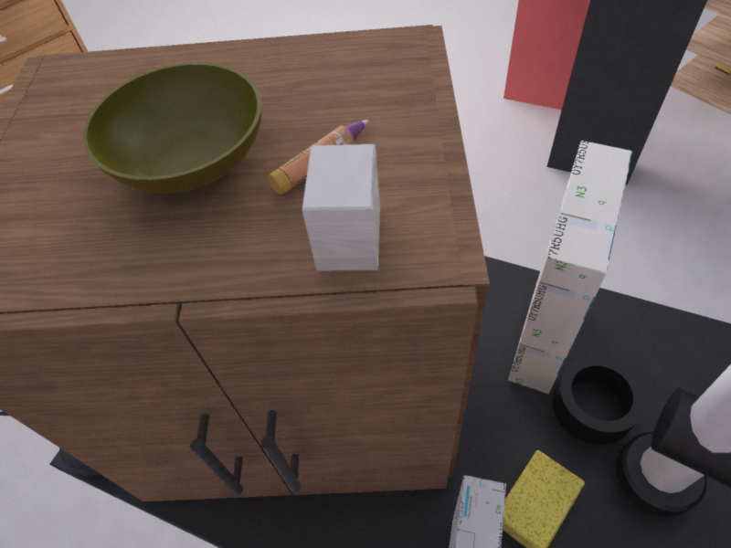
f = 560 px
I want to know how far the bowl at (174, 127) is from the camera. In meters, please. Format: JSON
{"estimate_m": 0.473}
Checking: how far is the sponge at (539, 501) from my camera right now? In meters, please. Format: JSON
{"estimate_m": 0.663}
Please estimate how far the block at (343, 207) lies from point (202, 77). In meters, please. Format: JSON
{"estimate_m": 0.220}
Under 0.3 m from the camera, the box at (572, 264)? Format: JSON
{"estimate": false}
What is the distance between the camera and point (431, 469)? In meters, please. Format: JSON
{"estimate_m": 0.647}
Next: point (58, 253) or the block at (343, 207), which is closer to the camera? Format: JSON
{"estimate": "block at (343, 207)"}
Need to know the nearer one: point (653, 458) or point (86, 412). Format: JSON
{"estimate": "point (86, 412)"}
